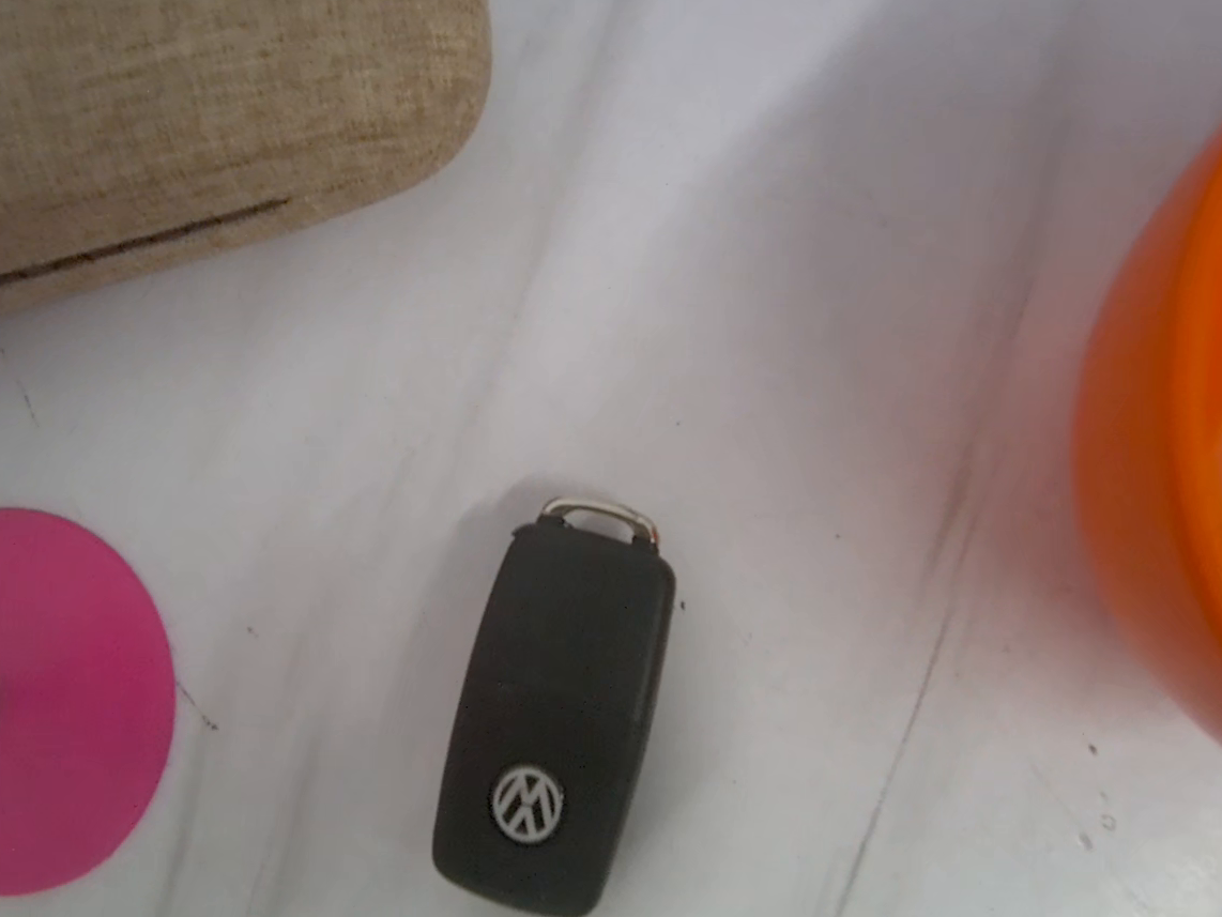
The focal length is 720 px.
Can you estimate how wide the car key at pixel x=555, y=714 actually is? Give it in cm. From the image, the width of the car key at pixel x=555, y=714 is estimated at 3.3 cm.
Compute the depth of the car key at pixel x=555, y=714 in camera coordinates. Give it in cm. The car key at pixel x=555, y=714 has a depth from the camera of 12.2 cm.
